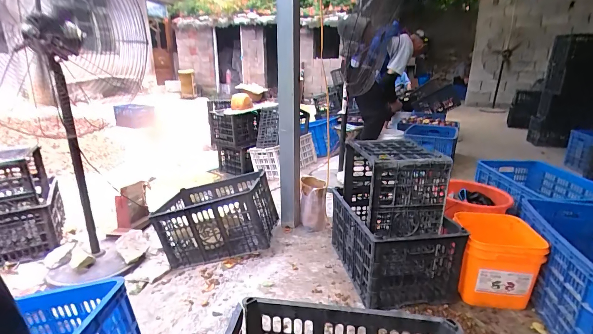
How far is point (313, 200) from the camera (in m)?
1.573
